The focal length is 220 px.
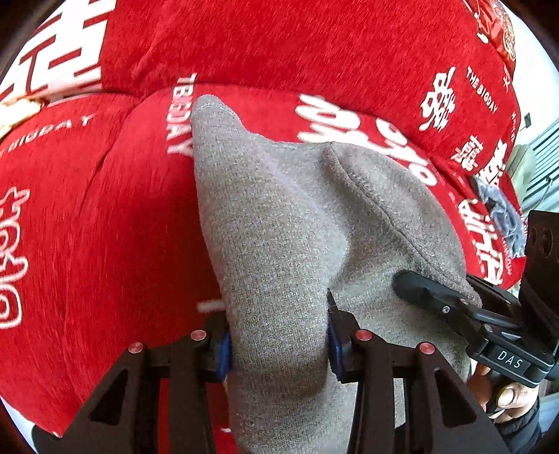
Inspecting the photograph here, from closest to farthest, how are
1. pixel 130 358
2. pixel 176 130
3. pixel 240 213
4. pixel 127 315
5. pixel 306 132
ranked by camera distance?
pixel 130 358
pixel 240 213
pixel 127 315
pixel 176 130
pixel 306 132

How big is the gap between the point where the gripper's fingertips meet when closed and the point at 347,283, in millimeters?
46

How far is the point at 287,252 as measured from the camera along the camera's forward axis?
0.336 feet

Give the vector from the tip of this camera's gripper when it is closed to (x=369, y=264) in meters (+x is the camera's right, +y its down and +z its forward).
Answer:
(0.064, -0.015, 0.014)

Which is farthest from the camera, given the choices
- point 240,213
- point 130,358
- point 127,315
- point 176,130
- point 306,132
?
point 306,132

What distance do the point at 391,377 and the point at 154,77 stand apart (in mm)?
452

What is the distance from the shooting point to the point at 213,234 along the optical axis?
0.355 feet

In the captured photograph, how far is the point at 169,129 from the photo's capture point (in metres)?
0.22

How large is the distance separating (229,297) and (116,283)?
0.404ft

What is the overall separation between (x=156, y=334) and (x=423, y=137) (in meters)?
0.69

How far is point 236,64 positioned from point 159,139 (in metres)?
0.18

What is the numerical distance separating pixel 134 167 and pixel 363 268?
24.2 centimetres

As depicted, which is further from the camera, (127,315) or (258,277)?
(127,315)

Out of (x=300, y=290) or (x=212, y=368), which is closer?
(x=212, y=368)

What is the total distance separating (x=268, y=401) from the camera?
7.8cm

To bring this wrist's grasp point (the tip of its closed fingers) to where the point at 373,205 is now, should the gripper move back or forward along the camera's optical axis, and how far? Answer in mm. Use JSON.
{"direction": "forward", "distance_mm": 29}

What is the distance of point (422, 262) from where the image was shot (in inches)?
5.60

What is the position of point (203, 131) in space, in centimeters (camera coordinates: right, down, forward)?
(-5.5, -7.6, 13.5)

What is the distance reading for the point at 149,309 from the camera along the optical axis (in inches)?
5.52

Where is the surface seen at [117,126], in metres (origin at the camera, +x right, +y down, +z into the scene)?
(-0.254, -0.173, 0.231)

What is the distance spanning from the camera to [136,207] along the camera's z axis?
16.8 cm

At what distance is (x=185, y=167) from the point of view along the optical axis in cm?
19.6

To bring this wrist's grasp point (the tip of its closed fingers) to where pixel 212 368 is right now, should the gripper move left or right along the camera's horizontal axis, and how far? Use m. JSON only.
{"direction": "left", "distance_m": 0.025}

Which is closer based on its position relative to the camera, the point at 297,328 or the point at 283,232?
the point at 297,328

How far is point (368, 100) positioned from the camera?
35.3 centimetres

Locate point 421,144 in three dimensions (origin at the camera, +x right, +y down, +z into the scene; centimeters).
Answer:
(41.4, -27.2, 48.8)

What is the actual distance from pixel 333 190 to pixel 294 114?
0.21 metres
